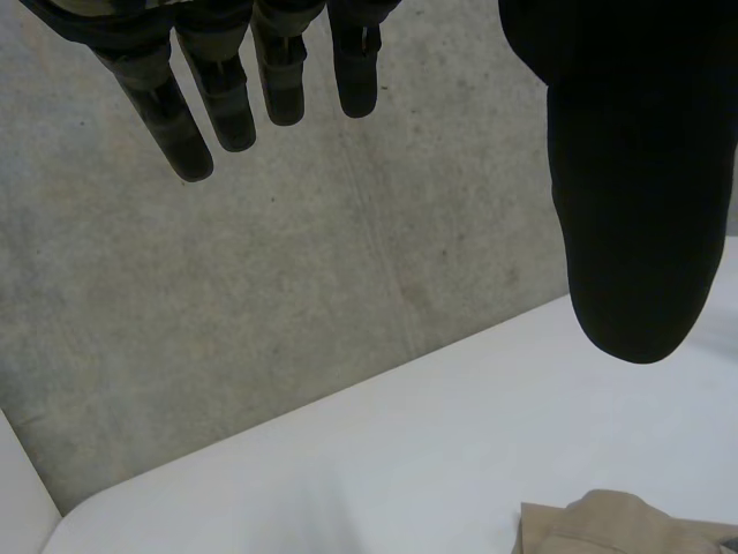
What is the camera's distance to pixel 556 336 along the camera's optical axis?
700 mm

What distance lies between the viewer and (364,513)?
48.1 cm

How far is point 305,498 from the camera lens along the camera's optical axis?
0.523 metres

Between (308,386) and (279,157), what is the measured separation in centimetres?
35.5

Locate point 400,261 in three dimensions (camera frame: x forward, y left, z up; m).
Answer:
(0.733, -0.049, 0.031)

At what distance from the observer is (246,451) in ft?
2.100

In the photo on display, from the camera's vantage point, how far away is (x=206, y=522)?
0.524 meters

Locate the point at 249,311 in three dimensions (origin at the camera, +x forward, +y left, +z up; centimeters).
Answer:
(68.2, 18.1, -4.5)

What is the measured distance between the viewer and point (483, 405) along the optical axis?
59.9cm

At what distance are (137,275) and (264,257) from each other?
0.177m

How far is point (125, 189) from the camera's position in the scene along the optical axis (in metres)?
0.613

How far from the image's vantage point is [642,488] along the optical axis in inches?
15.71

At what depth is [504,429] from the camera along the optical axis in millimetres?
538

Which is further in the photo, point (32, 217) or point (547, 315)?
point (547, 315)

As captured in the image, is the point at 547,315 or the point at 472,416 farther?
the point at 547,315

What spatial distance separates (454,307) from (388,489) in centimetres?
34.9

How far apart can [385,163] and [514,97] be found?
0.249m

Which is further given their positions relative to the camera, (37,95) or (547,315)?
(547,315)

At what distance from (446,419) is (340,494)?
0.547 feet

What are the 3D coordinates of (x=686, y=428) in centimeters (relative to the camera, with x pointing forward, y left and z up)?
(44.0, -31.1, -14.5)

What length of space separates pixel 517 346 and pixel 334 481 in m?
0.347
